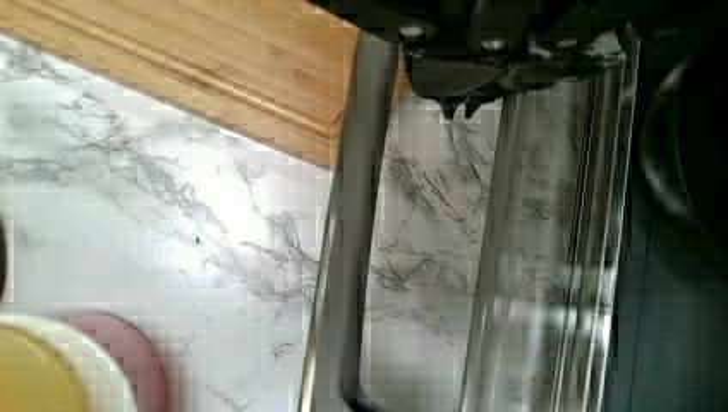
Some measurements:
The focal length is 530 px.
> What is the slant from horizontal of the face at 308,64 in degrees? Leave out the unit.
1
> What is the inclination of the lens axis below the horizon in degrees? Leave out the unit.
81
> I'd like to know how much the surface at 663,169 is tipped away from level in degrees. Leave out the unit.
88
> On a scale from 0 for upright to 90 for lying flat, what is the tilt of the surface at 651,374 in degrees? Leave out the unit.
89
